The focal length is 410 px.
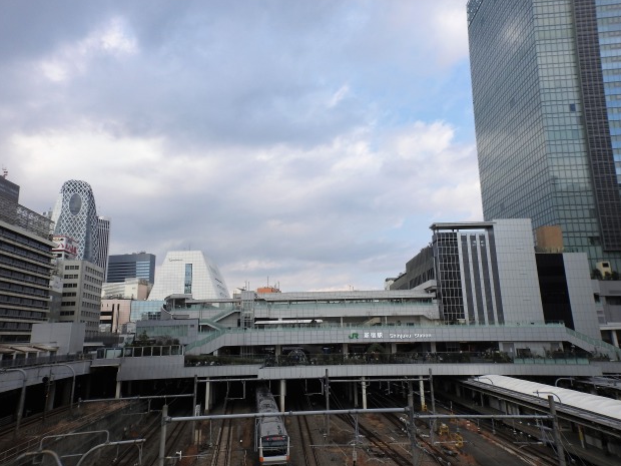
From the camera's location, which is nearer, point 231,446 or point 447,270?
point 231,446

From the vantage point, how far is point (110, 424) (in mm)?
34147

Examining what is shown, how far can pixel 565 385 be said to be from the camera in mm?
51108

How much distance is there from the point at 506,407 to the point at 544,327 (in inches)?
1010

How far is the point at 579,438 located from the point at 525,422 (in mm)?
5690

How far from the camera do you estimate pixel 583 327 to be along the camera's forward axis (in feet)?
246

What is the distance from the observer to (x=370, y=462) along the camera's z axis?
29815 mm

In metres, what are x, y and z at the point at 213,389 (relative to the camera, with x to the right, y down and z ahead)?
(-12.72, 20.65, 54.59)

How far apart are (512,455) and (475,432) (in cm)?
712

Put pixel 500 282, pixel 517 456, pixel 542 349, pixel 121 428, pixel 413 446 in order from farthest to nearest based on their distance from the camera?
1. pixel 500 282
2. pixel 542 349
3. pixel 121 428
4. pixel 517 456
5. pixel 413 446

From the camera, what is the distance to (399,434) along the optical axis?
37969 mm

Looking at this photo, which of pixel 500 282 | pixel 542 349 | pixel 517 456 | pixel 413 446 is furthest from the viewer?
pixel 500 282

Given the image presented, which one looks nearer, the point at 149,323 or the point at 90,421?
the point at 90,421

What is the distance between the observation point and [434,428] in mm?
38933

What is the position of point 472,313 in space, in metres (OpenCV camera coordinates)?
(28.83, 14.34, 73.25)

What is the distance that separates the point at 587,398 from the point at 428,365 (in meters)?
21.0

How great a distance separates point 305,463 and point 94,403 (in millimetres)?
25231

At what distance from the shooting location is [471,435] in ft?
120

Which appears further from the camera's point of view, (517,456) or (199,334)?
(199,334)

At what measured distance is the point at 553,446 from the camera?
3122 centimetres

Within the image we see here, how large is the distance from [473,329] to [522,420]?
23.8 meters

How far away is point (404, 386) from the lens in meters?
55.1

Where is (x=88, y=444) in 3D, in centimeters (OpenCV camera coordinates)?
(-1566, 1496, 2936)
